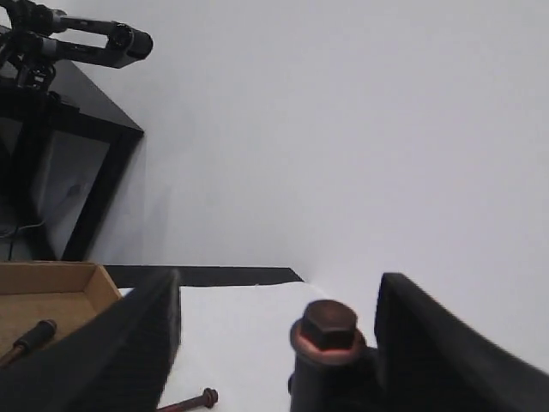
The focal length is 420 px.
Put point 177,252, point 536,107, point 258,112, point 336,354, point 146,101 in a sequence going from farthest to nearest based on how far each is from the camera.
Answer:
1. point 146,101
2. point 177,252
3. point 258,112
4. point 536,107
5. point 336,354

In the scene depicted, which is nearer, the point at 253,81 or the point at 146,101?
the point at 253,81

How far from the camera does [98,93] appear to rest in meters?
1.57

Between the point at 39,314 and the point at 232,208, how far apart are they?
634 mm

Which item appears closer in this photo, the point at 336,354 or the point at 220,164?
the point at 336,354

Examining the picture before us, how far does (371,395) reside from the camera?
0.11 m

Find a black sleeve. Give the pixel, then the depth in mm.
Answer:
(325, 381), 112 mm

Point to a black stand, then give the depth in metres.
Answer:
(105, 190), 1.440 metres

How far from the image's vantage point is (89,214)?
1.46m

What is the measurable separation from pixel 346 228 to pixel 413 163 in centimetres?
18.4

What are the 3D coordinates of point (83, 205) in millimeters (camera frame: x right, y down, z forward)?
(-658, 62, 1466)

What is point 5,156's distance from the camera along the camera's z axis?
6.966ft

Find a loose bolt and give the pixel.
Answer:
(191,402)

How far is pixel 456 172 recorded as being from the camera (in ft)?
2.39

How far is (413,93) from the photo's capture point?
79.1cm

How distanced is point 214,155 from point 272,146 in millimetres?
213

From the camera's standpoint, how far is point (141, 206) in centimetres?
135.6

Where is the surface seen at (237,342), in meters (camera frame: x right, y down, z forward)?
(-0.053, 0.215, 0.589)

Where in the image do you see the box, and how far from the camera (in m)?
(51,276), 0.497 m

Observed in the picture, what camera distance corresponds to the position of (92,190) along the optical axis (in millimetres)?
1451

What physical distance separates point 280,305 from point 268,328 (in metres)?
0.09
